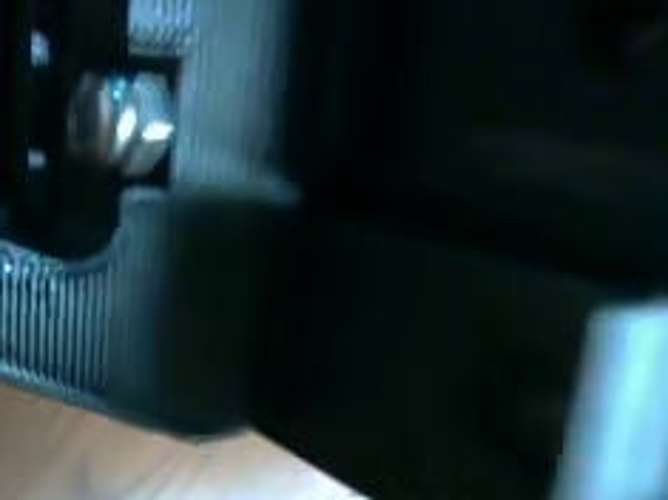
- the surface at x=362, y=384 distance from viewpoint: 7 centimeters
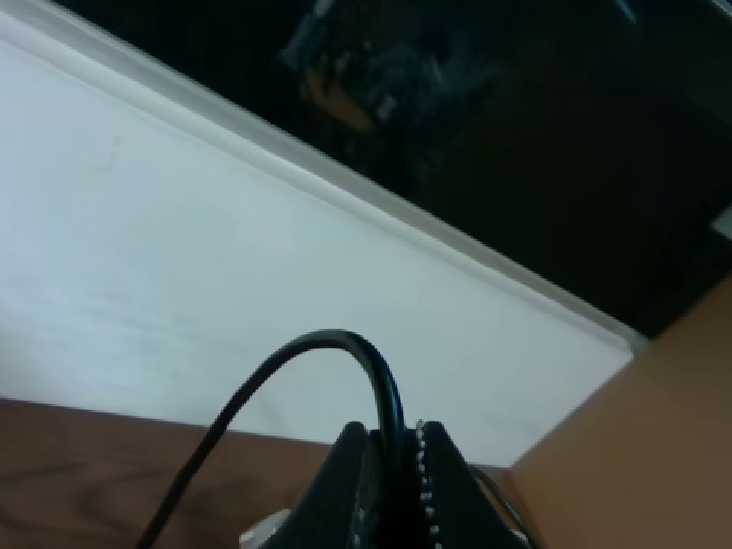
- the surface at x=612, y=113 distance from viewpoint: 62 centimeters
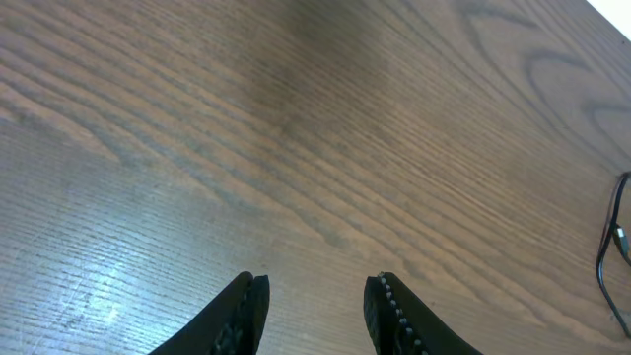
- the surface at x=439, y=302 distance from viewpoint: 30 centimeters
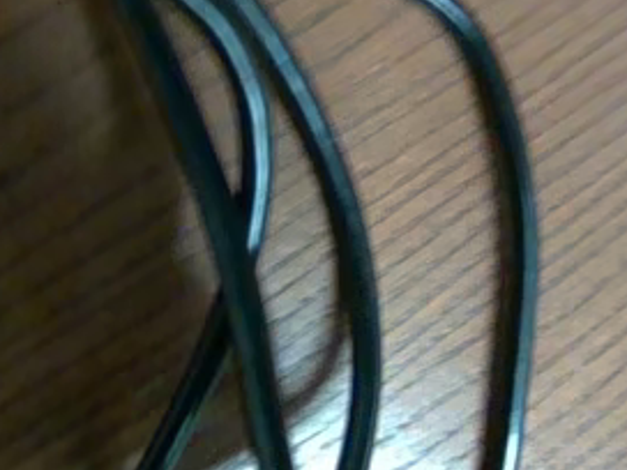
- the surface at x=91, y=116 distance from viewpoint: 10 centimeters
